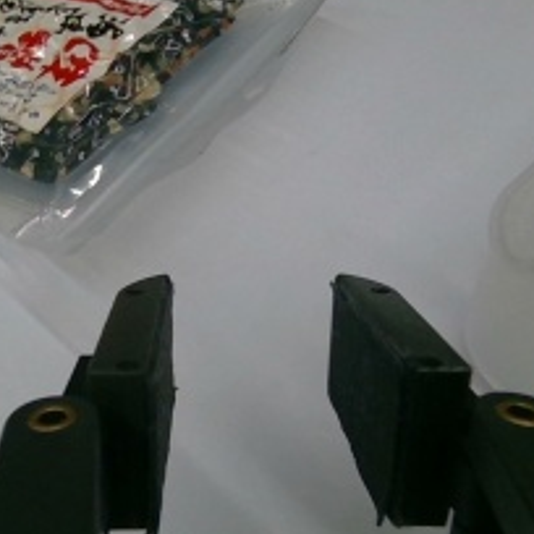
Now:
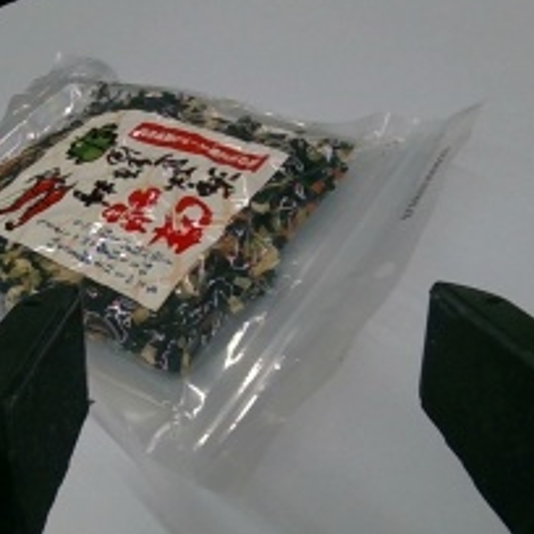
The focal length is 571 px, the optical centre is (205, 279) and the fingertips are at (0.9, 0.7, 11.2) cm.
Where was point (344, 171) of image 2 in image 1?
[231, 21]
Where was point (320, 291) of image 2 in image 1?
[195, 115]
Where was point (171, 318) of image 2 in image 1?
[51, 138]
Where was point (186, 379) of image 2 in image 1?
[61, 186]
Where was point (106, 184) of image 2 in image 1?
out of view
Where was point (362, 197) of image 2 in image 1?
[244, 43]
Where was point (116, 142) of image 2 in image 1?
out of view
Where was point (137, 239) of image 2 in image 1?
[24, 74]
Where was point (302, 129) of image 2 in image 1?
out of view
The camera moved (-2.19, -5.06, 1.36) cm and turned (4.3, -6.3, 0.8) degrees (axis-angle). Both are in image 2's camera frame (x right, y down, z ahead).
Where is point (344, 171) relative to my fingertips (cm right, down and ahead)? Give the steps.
Match in image 1: (231, 21)
Lens distortion: small
Corrected for the turn = (231, 21) rotated by (-4.3, 6.3, -0.8) degrees = (289, 68)
Shift in y = 68 - 171 = -103 px
Pixels from centre = 68 - 279 = -211 px
Depth = (focal length * move down - pixels from centre * move ahead) / shift = (571 * (-5.06) - (-211) * 1.36) / (-103) = (-2889.26 - (-286.96)) / (-103) = -2602.3 / (-103) = 25.3 cm
Right of the camera = (x - centre x) * depth / focal length = (344 - 205) * 25.3 / 571 = 6.2 cm
Down from the camera = (y - centre y) * depth / focal length = (171 - 279) * 25.3 / 571 = -4.8 cm
From the fingertips = (right, down, depth) - fingertips = (6.2, -4.8, 25.3) - (0.9, 0.7, 11.2) = (5.3, -5.5, 14.1) cm
Between the fingers? no
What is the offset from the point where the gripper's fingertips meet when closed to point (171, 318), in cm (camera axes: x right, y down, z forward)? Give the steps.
Match in image 1: (51, 138)
Lens distortion: small
Corrected for the turn = (51, 138) rotated by (-4.3, 6.3, -0.8) degrees = (117, 187)
Shift in y = 187 - 318 = -131 px
Pixels from centre = 187 - 279 = -92 px
Depth = (focal length * move down - pixels from centre * move ahead) / shift = (571 * (-5.06) - (-92) * 1.36) / (-131) = (-2889.26 - (-125.12)) / (-131) = -2764.14 / (-131) = 21.1 cm
Right of the camera = (x - centre x) * depth / focal length = (171 - 205) * 21.1 / 571 = -1.3 cm
Down from the camera = (y - centre y) * depth / focal length = (318 - 279) * 21.1 / 571 = 1.4 cm
From the fingertips = (right, down, depth) - fingertips = (-1.3, 1.4, 21.1) - (0.9, 0.7, 11.2) = (-2.2, 0.7, 9.9) cm
Between the fingers? no
